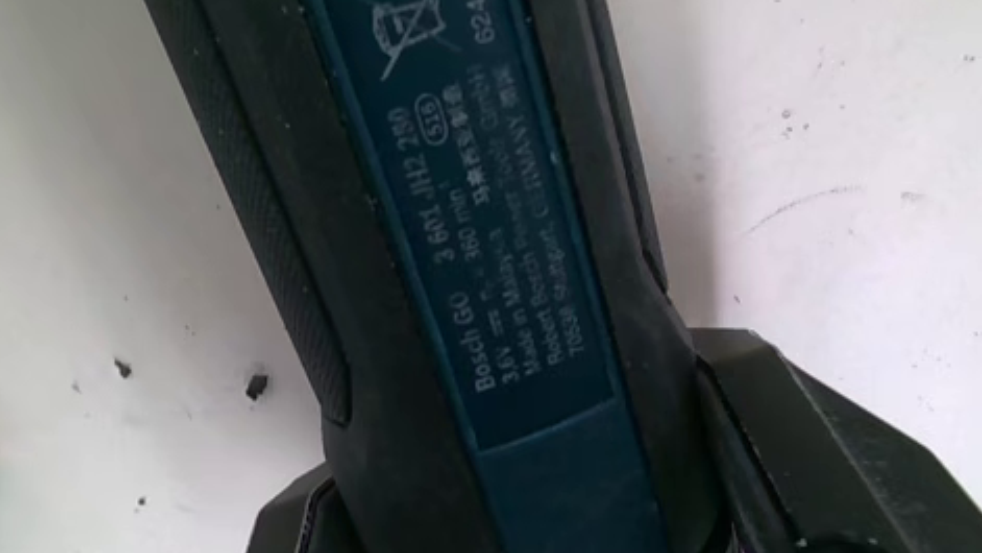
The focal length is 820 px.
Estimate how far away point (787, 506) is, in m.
0.063
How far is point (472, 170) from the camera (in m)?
0.062
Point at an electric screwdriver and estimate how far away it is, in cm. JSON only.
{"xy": [390, 49], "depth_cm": 5.9}
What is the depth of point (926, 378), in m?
0.107
